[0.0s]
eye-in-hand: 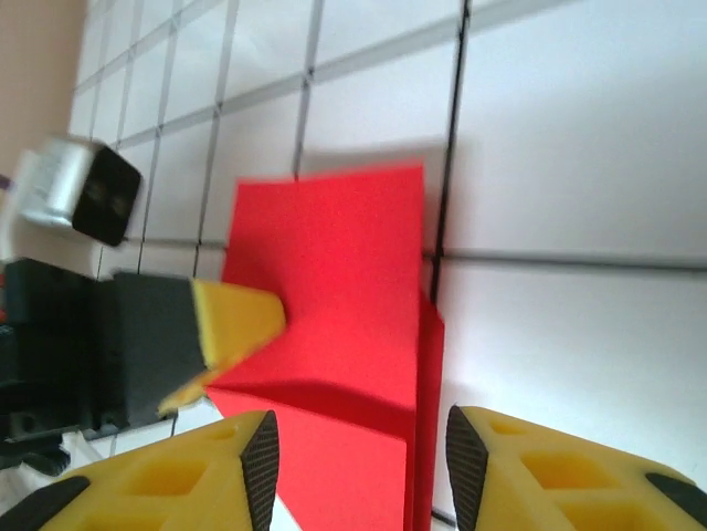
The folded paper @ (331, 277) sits 18.3 cm from the camera.
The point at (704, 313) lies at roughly 12.1 cm from the camera.
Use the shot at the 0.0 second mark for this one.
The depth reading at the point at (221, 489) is 6.2 cm.
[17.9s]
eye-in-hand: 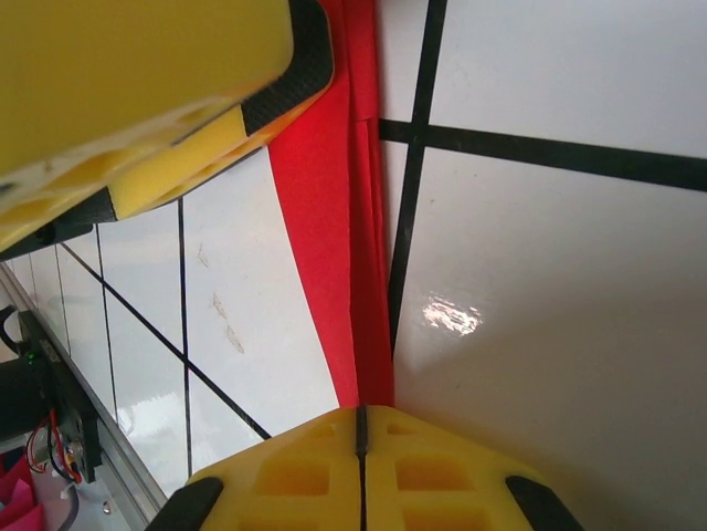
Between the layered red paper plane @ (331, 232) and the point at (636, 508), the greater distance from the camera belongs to the layered red paper plane @ (331, 232).
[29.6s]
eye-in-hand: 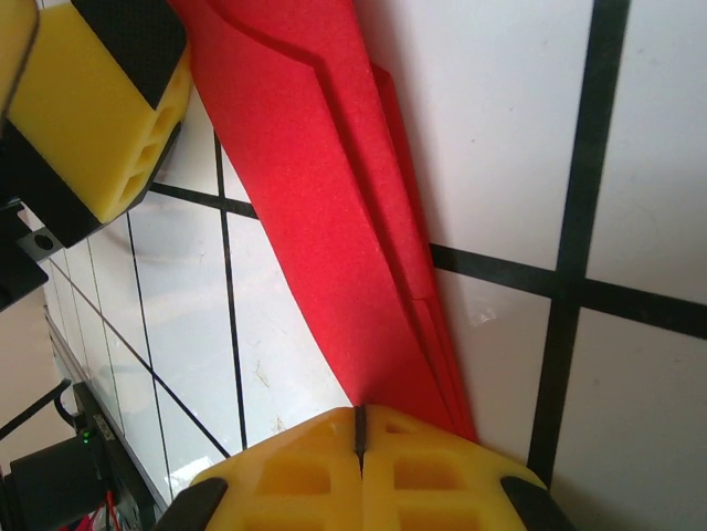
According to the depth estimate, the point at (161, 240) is 17.5 cm from the camera.
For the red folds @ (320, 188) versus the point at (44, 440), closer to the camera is the red folds @ (320, 188).
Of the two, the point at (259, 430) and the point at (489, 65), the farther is the point at (259, 430).
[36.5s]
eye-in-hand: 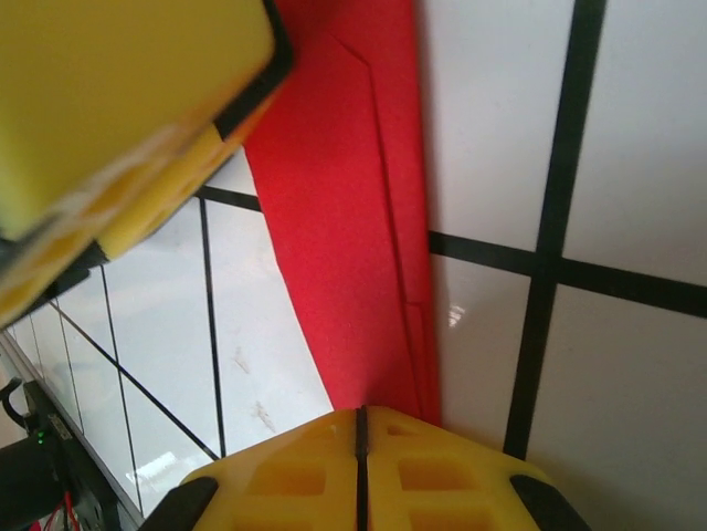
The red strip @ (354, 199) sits 8.4 cm from the camera.
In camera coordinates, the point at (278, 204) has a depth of 10.0 cm.
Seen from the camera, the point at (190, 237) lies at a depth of 14.0 cm.
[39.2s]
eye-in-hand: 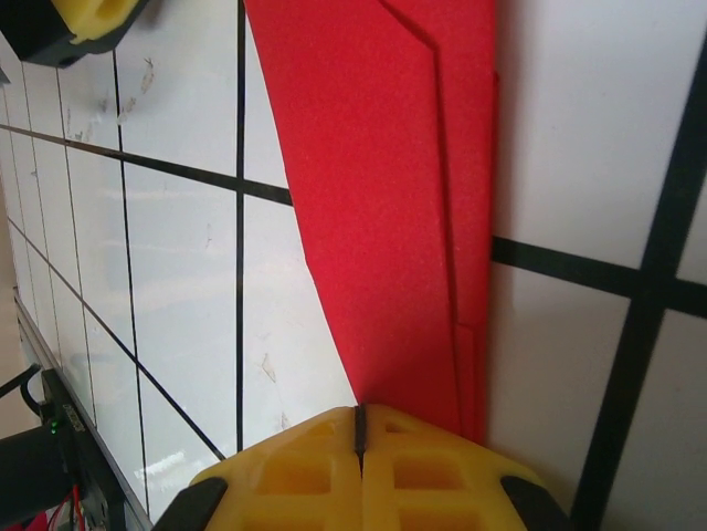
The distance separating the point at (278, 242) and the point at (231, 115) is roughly 3.9 cm.
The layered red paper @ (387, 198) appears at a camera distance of 7.7 cm.
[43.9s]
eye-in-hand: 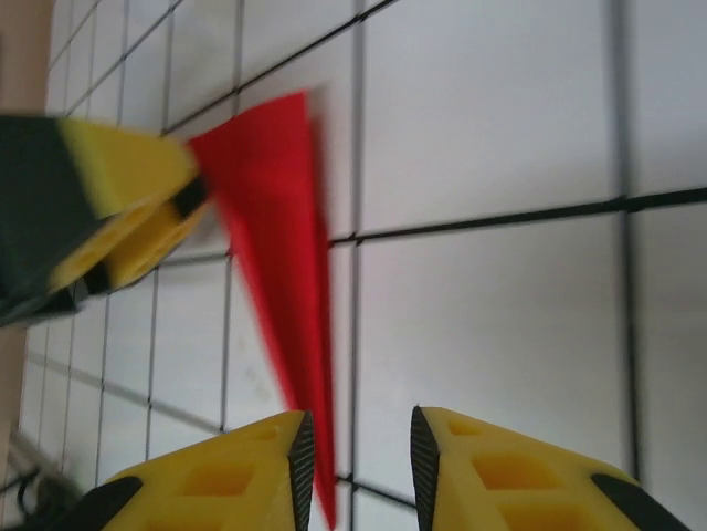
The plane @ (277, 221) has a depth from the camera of 20.7 cm.
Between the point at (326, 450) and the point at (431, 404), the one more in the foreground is the point at (431, 404).
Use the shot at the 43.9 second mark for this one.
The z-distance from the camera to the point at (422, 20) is 17.1 cm.
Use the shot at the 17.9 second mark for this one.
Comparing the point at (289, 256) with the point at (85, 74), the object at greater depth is the point at (289, 256).
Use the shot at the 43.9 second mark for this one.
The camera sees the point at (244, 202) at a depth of 21.6 cm.
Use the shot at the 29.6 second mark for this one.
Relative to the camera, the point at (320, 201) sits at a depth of 8.4 cm.
